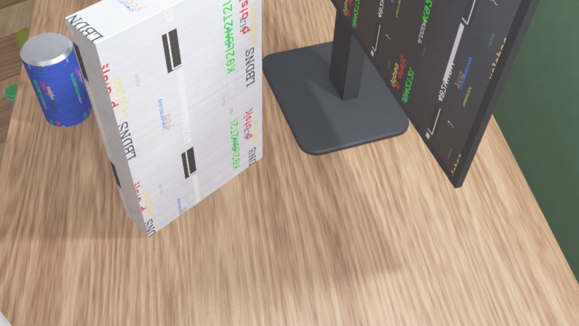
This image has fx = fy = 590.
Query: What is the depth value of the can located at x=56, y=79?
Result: 77.3 centimetres.
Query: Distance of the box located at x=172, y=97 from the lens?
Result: 61.1 centimetres.
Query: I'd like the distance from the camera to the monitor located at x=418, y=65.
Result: 61.5 centimetres.
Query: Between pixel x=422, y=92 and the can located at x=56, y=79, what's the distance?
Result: 47.1 centimetres.
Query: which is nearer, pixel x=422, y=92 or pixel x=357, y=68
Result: Pixel x=422, y=92.
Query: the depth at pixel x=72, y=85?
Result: 79.5 centimetres.
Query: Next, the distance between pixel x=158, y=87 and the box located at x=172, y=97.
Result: 2.7 centimetres.
